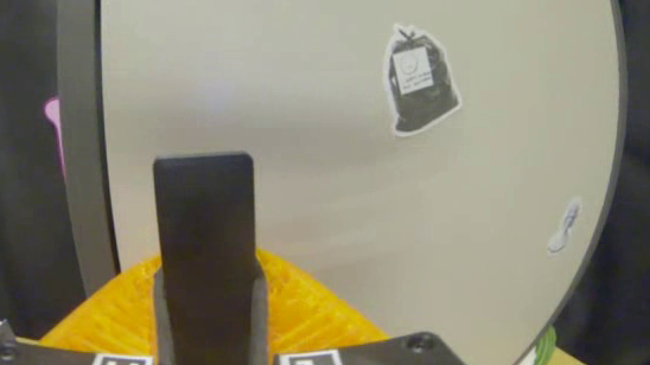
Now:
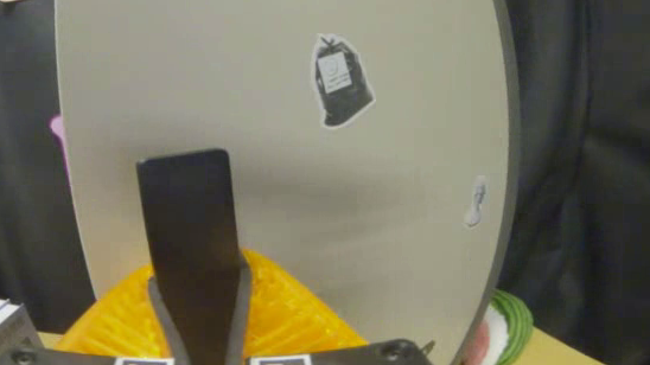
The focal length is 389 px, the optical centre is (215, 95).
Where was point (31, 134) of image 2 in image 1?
[23, 117]
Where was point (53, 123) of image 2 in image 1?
[49, 106]
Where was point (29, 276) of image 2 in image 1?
[13, 274]
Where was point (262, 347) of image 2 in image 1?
on the gripper
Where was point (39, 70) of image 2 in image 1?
[35, 44]
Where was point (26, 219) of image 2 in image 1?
[13, 213]
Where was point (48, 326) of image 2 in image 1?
[33, 326]
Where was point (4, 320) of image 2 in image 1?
out of view
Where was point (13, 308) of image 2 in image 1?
out of view
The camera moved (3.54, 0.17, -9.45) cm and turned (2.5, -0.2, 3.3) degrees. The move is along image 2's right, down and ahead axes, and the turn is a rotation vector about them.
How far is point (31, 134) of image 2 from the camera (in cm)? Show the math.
In image 1: (23, 117)
Lens distortion: too large to triangulate
Depth: about 70.8 cm
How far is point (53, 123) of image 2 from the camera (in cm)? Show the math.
In image 1: (49, 106)
Lens distortion: too large to triangulate
Depth: about 70.1 cm
